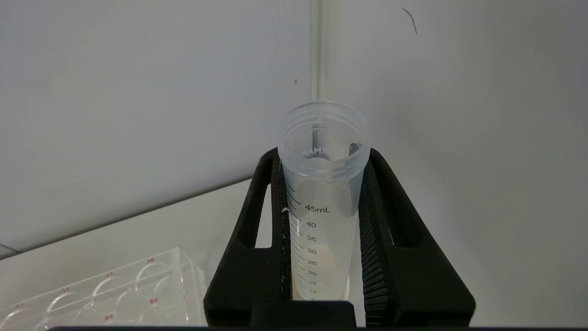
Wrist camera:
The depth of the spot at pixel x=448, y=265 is 10 centimetres.
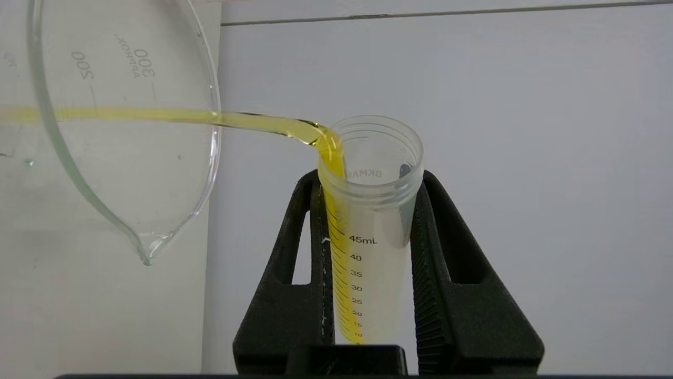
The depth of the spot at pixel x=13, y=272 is 16 centimetres.
